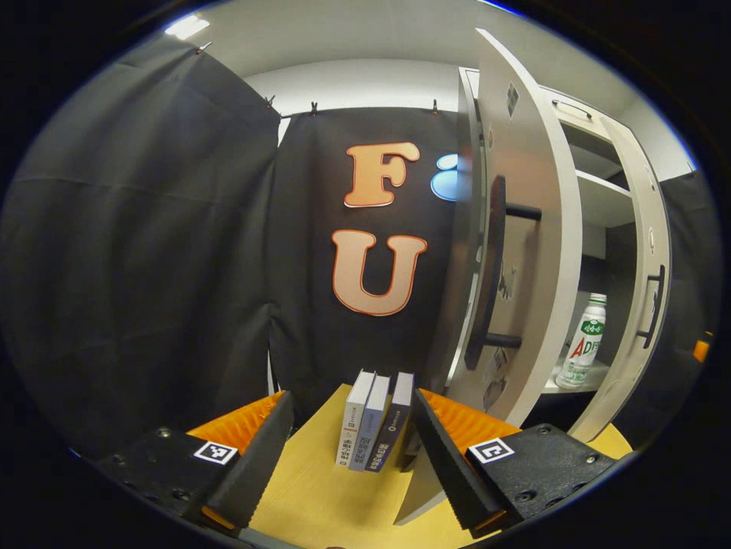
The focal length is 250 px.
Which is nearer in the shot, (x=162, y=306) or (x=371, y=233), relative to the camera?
(x=162, y=306)

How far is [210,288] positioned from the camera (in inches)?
21.88

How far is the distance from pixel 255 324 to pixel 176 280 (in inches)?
12.39

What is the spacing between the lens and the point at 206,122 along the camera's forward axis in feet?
1.478

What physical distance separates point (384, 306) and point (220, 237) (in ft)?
1.741

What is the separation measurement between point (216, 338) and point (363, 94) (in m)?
1.241

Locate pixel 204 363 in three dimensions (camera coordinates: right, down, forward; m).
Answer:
(-0.444, 0.280, 0.525)

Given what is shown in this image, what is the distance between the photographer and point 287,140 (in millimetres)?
795

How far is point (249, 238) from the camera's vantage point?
26.49 inches

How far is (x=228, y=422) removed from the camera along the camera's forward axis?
0.280 ft

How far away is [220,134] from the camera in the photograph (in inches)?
20.28

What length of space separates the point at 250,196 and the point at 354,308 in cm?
52.3

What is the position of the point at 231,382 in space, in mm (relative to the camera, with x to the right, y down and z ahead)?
(-412, 381, 605)

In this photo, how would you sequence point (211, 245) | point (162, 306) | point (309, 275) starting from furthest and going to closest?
point (309, 275) > point (211, 245) > point (162, 306)

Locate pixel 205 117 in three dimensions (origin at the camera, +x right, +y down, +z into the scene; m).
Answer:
(-0.451, -0.523, 0.441)

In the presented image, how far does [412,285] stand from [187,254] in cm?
62.3

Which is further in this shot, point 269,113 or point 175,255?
point 269,113

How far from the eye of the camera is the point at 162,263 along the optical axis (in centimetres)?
41.0

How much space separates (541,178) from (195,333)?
73.1cm

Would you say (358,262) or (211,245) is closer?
(211,245)

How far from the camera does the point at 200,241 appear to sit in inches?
20.18

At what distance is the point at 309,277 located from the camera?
788mm

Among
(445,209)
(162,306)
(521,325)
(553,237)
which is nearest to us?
(553,237)
